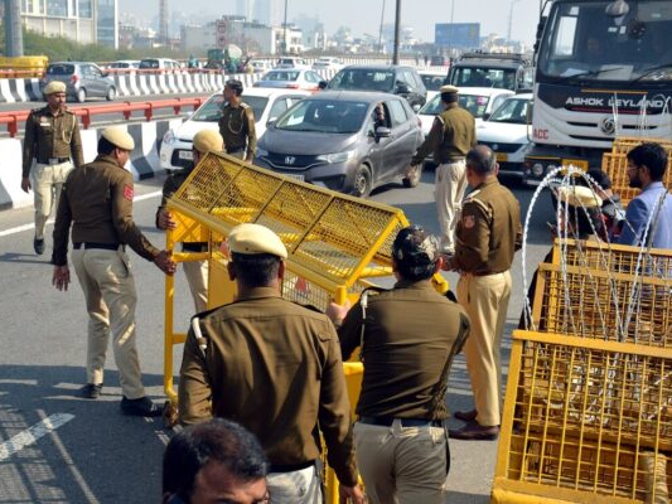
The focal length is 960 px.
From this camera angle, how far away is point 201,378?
3469 millimetres

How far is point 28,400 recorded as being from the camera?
6.64 meters

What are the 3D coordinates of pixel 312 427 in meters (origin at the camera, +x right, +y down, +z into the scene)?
(-0.09, 0.66, 3.63)

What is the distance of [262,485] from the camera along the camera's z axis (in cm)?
223

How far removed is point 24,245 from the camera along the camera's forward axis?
11.2m

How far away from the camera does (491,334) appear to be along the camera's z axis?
20.4 ft

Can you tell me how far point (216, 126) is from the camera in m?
16.3

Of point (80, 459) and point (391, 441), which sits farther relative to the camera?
point (80, 459)

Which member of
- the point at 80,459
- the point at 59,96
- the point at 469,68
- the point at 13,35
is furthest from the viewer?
the point at 13,35

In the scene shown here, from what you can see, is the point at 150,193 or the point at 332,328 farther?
the point at 150,193

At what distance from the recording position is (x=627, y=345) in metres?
3.11

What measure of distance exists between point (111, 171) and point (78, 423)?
1.66 metres

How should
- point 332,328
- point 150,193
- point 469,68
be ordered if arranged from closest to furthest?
point 332,328, point 150,193, point 469,68

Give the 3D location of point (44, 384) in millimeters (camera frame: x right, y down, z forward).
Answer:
(-2107, 963, 6935)

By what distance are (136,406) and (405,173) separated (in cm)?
1069

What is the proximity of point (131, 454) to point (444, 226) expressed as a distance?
7.07m

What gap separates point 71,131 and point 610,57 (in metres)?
7.59

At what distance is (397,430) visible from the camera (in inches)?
158

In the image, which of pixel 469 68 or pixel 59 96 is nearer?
pixel 59 96

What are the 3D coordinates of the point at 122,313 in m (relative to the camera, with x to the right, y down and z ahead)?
(-1.42, 0.41, 6.38)

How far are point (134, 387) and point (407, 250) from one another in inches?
115

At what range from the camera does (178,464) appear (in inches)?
85.3

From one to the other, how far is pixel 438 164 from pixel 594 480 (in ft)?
31.3
